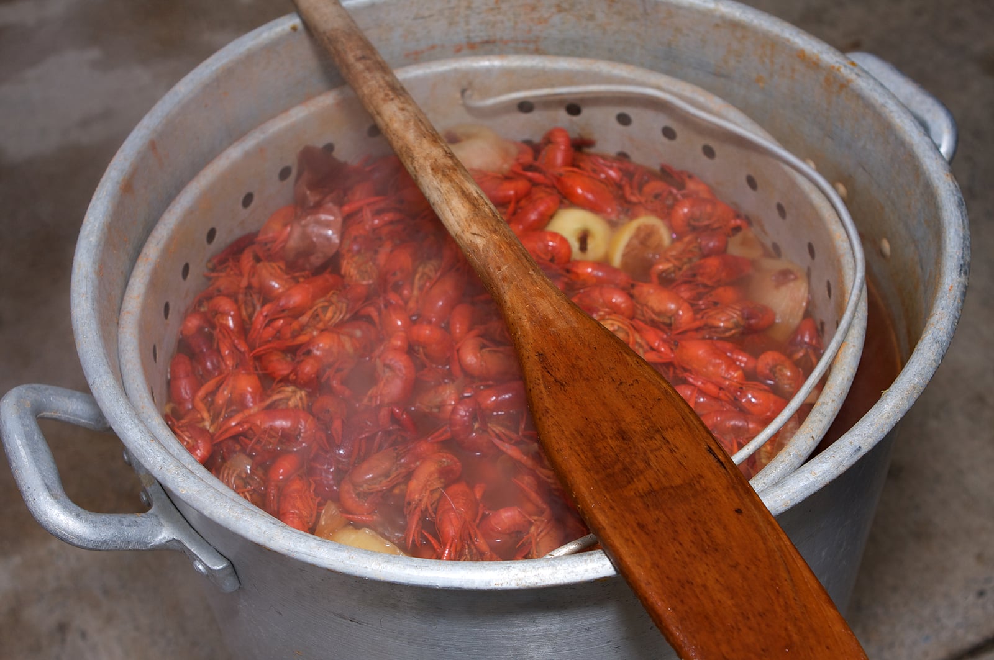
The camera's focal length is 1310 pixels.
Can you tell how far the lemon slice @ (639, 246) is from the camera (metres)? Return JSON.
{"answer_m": 0.771}
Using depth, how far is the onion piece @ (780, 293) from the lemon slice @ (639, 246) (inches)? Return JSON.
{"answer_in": 3.5}
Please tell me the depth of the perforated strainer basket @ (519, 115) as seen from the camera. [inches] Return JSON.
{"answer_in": 32.4}
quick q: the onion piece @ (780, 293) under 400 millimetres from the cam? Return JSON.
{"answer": false}
